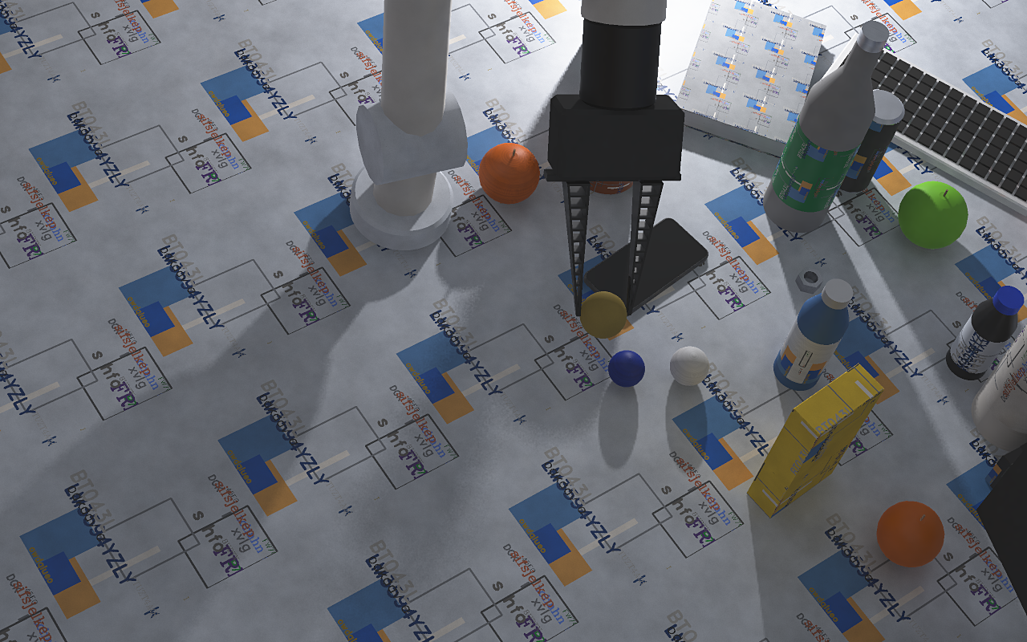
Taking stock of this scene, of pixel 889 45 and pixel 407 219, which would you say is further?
pixel 889 45

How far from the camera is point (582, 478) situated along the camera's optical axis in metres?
1.761

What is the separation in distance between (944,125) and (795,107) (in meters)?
0.197

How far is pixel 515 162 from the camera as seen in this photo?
190.3 cm

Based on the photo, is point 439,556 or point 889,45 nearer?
point 439,556

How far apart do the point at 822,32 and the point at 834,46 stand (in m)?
0.037

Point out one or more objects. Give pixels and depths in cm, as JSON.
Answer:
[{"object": "phone", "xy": [659, 266], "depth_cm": 192.2}, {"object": "nut", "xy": [810, 275], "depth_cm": 194.9}]

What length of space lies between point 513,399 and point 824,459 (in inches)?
13.07

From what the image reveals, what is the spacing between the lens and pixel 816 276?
6.375 feet

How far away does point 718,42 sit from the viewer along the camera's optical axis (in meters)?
2.107

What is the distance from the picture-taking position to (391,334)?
182.6 cm

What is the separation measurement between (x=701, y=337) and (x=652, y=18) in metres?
0.640

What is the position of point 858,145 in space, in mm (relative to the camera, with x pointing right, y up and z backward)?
(384, 195, -1879)

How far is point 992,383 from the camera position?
1830mm

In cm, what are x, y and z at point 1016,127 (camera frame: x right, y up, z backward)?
(63.1, 24.3, -212.1)

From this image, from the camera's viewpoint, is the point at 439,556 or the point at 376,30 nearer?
the point at 439,556

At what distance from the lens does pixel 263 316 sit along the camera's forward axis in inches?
71.44

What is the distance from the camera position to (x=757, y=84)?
6.812ft
